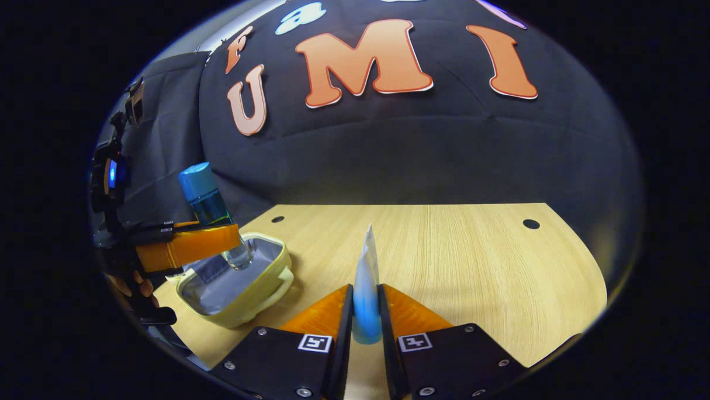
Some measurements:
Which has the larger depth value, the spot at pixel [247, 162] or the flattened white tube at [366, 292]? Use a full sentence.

Of the two, the spot at pixel [247, 162] and the flattened white tube at [366, 292], the farther is the spot at pixel [247, 162].

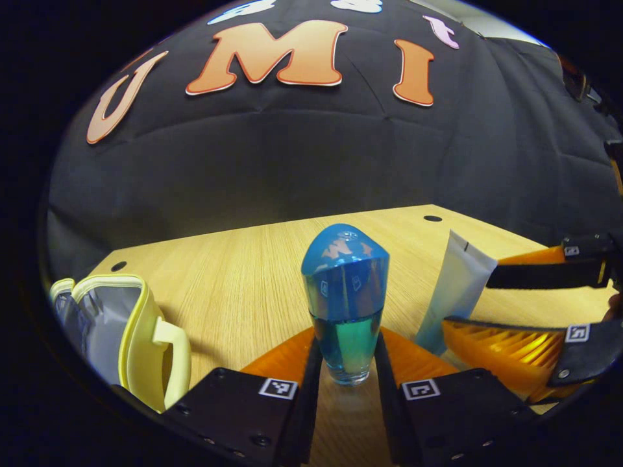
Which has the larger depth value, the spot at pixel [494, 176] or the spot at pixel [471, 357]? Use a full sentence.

Of the two, the spot at pixel [494, 176] and the spot at pixel [471, 357], the farther is the spot at pixel [494, 176].

